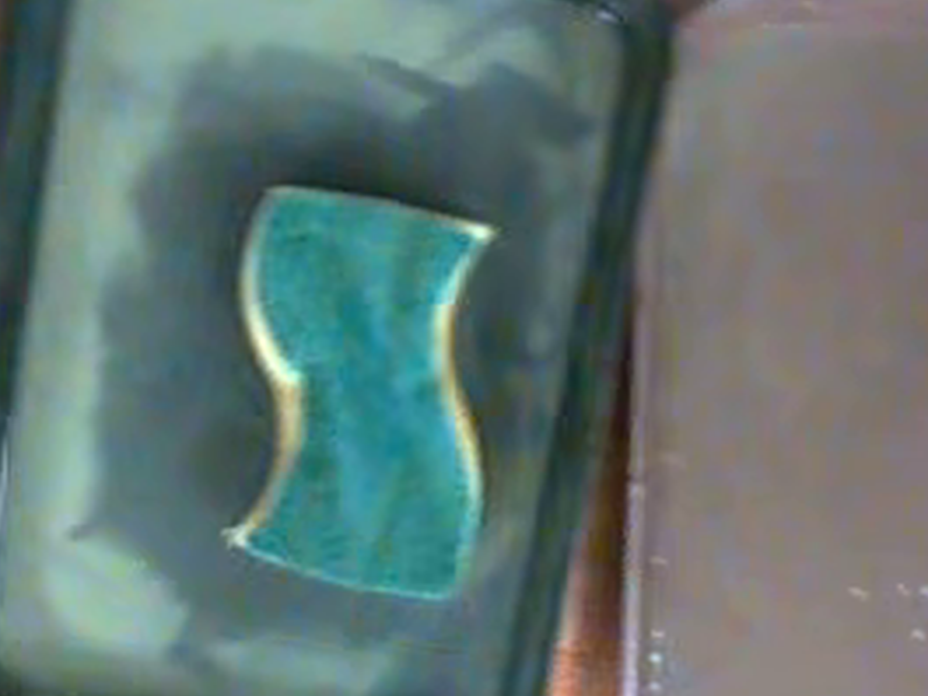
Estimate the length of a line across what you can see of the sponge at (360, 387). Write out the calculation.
True span ≈ 11.6 cm
Edge pixels: (352, 586), (368, 202)
Apparent span = sqrt((368 - 352)^2 + (586 - 202)^2) = 384 px
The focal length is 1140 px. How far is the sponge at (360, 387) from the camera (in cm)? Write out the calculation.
Depth = focal length * true span / apparent span = 1140 * 11.6 / 384 = 34.4 cm
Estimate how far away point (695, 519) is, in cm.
37.5
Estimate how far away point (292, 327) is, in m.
0.339
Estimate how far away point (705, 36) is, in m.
0.357
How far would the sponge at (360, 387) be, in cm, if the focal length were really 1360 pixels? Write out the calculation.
Depth = focal length * true span / apparent span = 1360 * 11.6 / 384 = 41.1 cm
